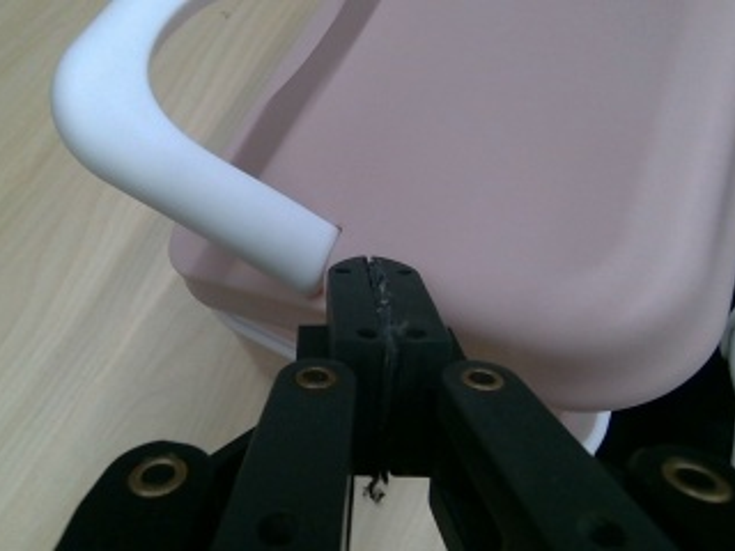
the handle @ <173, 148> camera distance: 4 inches
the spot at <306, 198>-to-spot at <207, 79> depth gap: 7 inches
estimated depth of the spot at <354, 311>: 4 inches
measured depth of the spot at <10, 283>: 12 inches
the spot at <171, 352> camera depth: 12 inches
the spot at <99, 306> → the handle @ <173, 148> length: 9 inches
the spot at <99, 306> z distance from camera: 12 inches
